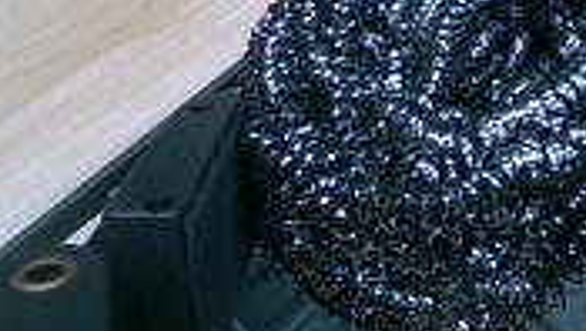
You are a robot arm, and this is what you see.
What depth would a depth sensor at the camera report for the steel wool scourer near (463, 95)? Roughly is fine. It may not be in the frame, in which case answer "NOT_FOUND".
Roughly 3 inches from the viewpoint.
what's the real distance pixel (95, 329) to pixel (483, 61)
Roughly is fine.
2 inches or so.
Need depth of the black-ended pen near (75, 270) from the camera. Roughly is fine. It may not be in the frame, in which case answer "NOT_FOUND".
NOT_FOUND
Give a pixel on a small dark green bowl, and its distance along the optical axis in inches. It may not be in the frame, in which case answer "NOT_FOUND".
NOT_FOUND
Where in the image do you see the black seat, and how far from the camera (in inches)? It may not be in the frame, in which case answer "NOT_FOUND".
NOT_FOUND
